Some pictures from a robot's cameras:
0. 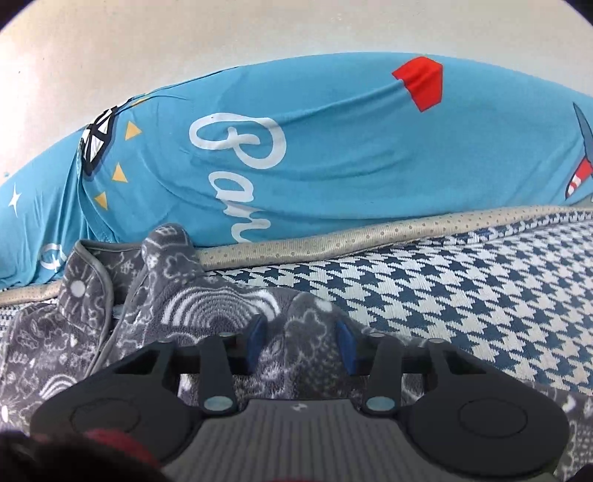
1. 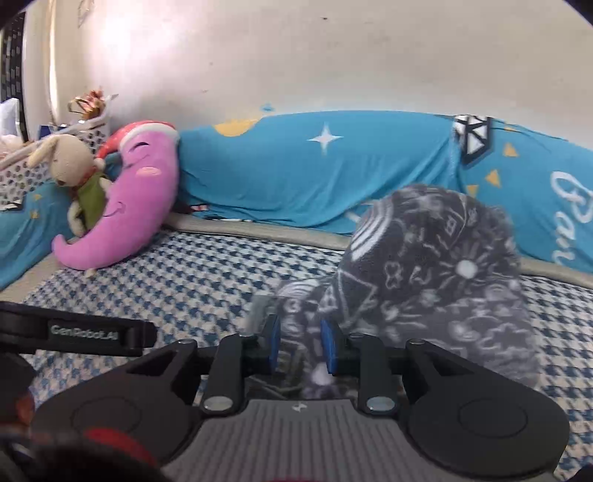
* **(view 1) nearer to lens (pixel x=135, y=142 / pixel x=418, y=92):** pixel x=418, y=92
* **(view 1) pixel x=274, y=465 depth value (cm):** 3.9
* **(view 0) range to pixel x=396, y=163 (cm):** 22.2
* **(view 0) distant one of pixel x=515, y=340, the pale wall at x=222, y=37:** pale wall at x=222, y=37
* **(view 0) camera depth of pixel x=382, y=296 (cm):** 18.5
